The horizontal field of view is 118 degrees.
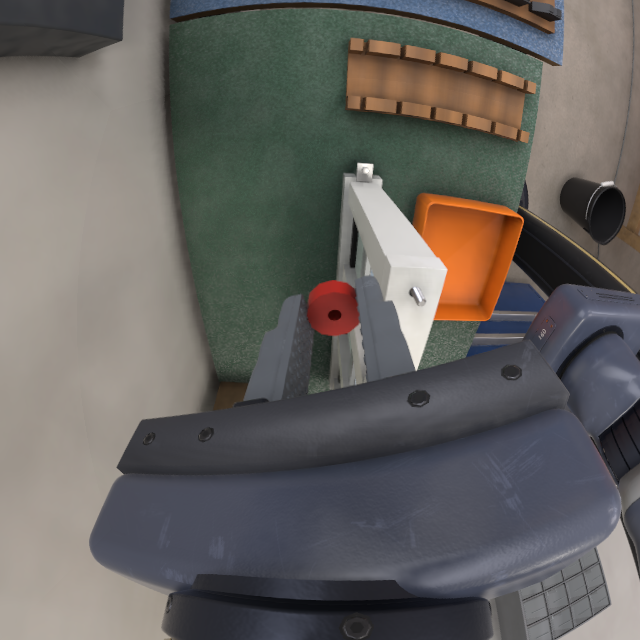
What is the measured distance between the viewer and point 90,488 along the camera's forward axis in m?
0.206

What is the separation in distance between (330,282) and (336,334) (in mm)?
27

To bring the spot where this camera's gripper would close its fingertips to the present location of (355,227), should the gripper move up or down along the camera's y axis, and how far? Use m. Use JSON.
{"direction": "up", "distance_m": 0.112}

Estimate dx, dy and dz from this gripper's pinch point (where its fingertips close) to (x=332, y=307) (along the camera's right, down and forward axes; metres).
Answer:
(-0.001, 0.003, -0.010)

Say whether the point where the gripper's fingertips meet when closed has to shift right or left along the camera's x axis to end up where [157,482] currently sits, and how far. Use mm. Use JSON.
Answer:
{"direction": "left", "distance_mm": 45}

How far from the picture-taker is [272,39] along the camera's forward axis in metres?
0.267

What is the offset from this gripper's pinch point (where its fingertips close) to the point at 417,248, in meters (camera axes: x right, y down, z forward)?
(0.060, -0.040, 0.045)

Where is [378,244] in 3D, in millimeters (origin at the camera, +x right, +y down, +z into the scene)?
(40, -52, 207)

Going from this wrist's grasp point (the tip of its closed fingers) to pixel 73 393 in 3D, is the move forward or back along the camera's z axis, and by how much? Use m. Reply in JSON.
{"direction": "forward", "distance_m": 0.050}

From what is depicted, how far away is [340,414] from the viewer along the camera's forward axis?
63 mm

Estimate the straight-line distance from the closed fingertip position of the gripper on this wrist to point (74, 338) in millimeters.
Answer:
231

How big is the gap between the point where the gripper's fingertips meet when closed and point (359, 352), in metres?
0.146

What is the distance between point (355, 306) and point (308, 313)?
0.89 inches

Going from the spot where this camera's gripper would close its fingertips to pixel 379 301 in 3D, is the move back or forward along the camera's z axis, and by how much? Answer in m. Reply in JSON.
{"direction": "back", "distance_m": 0.034}

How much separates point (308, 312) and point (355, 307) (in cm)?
2.2

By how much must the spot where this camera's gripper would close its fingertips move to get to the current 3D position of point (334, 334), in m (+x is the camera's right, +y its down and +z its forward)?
(0.000, 0.016, 0.000)

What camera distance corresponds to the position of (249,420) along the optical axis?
0.227ft

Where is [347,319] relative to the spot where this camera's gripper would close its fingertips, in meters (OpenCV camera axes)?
(0.006, 0.008, -0.006)

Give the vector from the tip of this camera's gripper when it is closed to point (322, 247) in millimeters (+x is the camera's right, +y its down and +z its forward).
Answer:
(-3, -99, 294)

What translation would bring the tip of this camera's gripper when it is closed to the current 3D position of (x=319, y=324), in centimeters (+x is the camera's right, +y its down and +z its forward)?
(-0.7, 1.1, -0.4)
